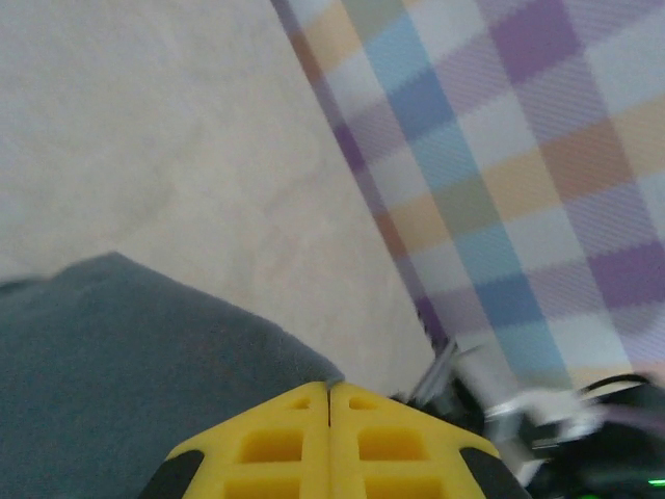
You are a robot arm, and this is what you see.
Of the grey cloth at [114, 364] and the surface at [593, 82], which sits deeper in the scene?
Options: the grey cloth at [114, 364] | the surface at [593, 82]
the surface at [593, 82]
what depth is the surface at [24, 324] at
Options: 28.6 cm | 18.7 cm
28.6 cm
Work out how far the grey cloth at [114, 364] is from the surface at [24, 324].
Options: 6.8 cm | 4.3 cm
6.8 cm
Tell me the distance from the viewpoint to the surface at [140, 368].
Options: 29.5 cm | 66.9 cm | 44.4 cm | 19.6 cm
29.5 cm
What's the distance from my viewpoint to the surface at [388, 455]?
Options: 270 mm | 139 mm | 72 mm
72 mm
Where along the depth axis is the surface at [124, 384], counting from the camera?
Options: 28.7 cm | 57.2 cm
28.7 cm
